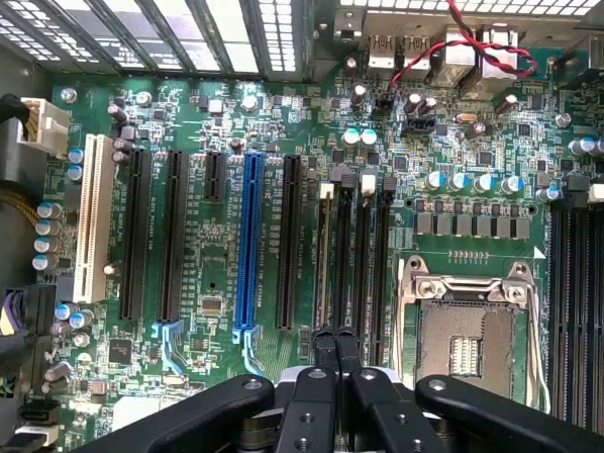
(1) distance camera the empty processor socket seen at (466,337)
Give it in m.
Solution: It's 0.206 m away.
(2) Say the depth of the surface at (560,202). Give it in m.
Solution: I'd estimate 0.204 m.
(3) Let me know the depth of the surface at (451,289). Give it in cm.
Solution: The camera is 20.7 cm from the surface at (451,289).
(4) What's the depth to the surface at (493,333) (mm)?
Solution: The depth is 206 mm.
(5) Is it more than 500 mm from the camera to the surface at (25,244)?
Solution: No
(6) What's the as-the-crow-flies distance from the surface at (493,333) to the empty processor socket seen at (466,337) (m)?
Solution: Straight line: 0.014 m.
